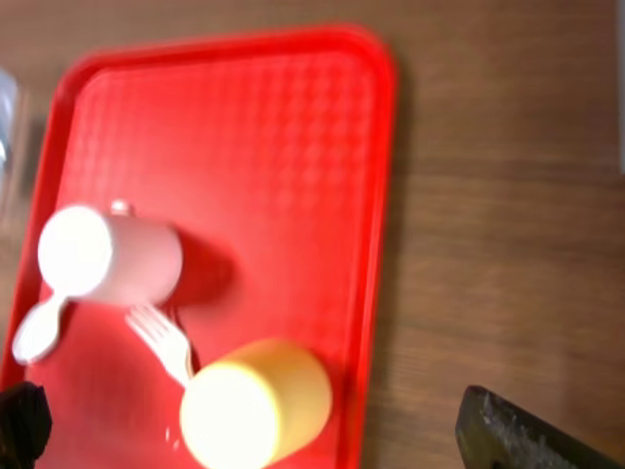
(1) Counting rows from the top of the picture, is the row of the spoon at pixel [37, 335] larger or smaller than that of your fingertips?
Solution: Smaller.
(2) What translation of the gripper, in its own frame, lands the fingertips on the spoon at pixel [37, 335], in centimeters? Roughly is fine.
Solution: Left by 18 centimeters / down by 15 centimeters / forward by 23 centimeters.
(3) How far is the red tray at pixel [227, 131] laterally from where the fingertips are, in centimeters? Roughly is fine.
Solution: Left by 2 centimeters.
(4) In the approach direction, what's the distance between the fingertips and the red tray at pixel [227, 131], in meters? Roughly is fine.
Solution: Around 0.28 meters.
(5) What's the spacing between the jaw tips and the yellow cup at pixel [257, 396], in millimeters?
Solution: Around 128 millimeters.
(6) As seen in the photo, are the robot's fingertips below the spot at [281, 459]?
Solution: No.
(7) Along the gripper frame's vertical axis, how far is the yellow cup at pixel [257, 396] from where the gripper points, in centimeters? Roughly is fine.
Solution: Down by 9 centimeters.
